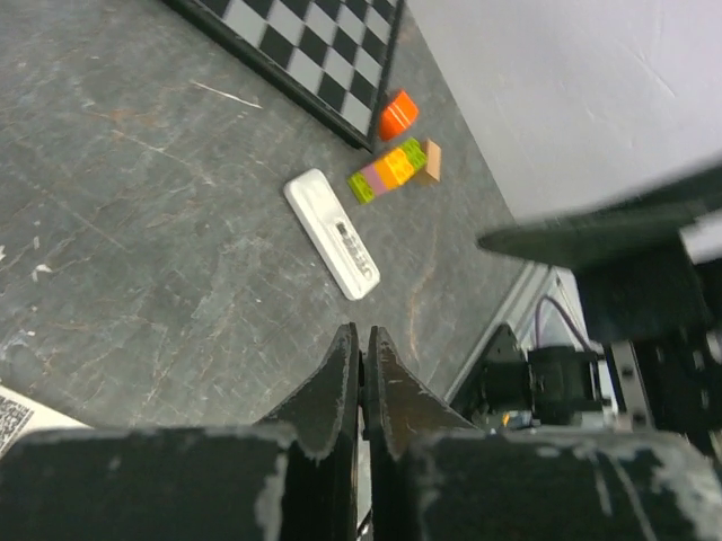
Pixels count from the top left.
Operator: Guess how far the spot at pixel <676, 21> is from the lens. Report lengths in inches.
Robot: About 22.1 inches.
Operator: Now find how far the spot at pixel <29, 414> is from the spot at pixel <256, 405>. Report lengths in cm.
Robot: About 16.2 centimetres.
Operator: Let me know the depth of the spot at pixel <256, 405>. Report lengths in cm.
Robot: About 40.1 centimetres.
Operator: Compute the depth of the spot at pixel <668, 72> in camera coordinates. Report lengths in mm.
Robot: About 589 millimetres.
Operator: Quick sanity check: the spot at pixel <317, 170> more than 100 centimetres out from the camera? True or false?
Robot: False.
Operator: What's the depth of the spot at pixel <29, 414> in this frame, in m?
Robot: About 0.280 metres.
